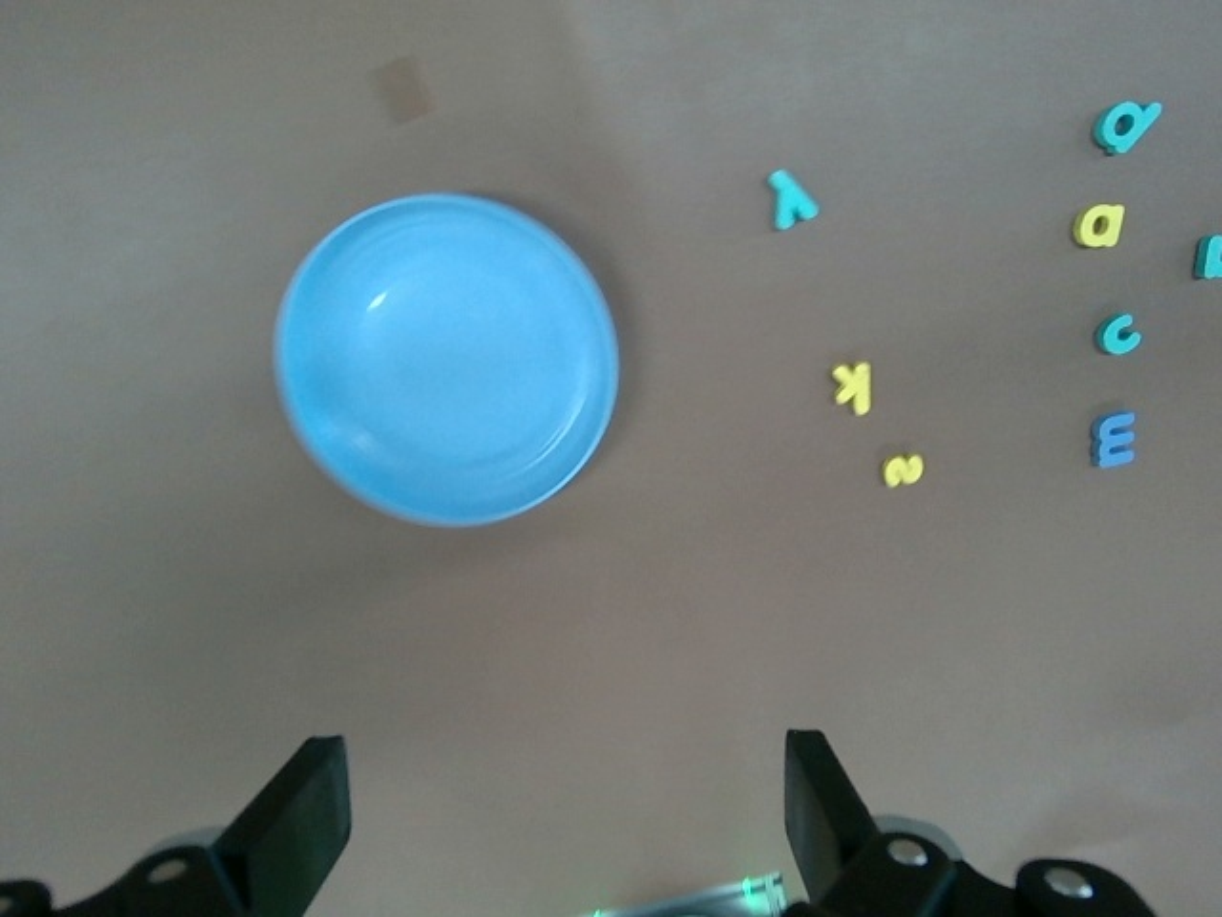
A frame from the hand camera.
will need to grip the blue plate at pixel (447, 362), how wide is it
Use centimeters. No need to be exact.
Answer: 20 cm
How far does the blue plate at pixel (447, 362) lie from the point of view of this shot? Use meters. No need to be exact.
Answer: 0.46 m
